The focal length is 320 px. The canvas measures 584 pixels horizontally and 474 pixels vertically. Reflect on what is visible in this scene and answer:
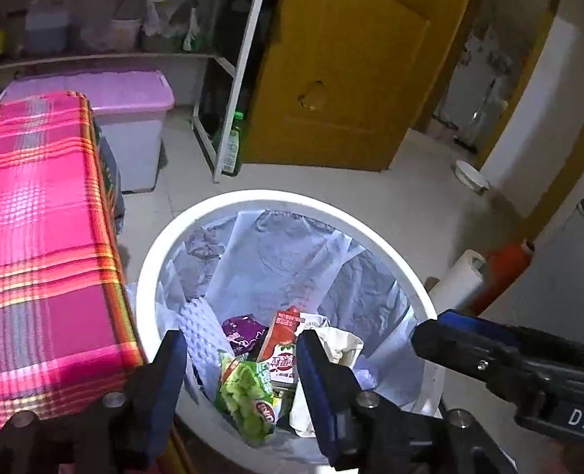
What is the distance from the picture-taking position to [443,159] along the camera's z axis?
91.04 inches

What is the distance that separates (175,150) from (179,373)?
1.209 meters

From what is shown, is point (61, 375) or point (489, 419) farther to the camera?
point (489, 419)

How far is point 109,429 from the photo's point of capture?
5.6cm

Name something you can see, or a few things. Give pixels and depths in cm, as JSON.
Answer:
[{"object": "yellow door", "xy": [352, 46], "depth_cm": 103.3}, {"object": "bin", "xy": [352, 223], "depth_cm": 31.1}, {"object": "pink-lidded box", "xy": [122, 98], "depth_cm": 71.2}, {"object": "purple wrapper", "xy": [244, 333], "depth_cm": 29.8}, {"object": "red-and-white packet", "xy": [284, 343], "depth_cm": 27.9}, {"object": "green bag", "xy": [247, 390], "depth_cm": 18.7}]

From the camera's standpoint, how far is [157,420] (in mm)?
69

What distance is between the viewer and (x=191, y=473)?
0.102 meters

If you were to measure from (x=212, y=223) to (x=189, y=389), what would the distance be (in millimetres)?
143

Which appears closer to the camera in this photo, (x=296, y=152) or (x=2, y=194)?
(x=2, y=194)

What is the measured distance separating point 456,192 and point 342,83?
3.913 feet

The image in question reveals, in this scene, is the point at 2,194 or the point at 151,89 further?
the point at 151,89

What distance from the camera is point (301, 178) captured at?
4.267 ft

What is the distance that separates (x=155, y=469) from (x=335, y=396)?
82 mm

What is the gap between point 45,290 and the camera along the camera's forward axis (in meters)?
0.129

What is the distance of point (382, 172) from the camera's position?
163.1 cm

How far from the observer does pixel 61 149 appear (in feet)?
0.694

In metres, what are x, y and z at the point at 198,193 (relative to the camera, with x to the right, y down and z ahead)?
(-0.310, -0.149, 1.031)

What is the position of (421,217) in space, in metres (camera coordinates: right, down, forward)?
(0.625, -0.099, 1.450)
